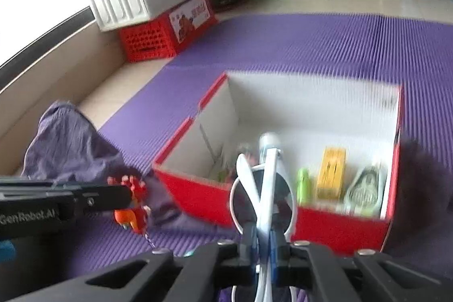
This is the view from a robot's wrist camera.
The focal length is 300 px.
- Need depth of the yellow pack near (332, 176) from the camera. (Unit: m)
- 0.383 m.
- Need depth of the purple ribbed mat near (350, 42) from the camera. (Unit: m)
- 0.760 m.
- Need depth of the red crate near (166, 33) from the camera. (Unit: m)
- 0.885 m.
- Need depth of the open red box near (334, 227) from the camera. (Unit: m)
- 0.285 m.
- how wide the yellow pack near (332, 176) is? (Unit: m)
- 0.034 m.
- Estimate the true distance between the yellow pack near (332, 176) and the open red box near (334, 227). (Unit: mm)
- 110 mm.
